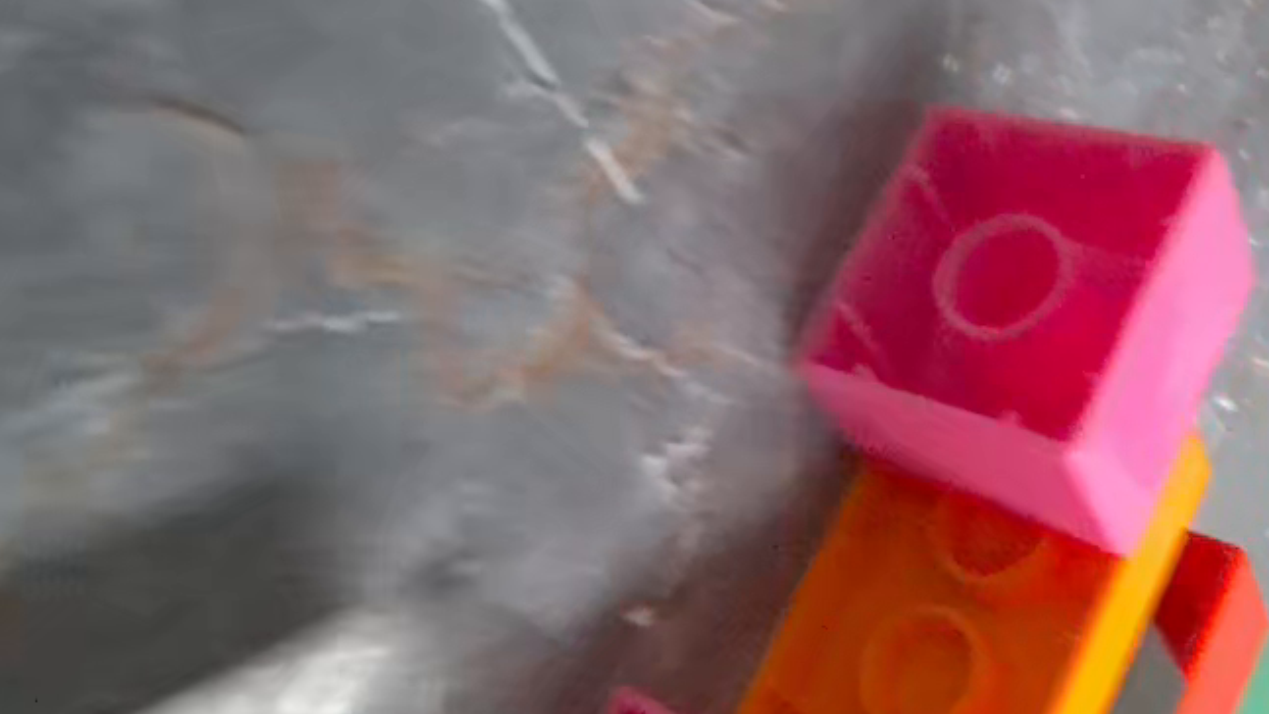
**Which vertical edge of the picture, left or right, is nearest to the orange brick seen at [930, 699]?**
right

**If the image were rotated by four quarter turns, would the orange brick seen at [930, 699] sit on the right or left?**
right

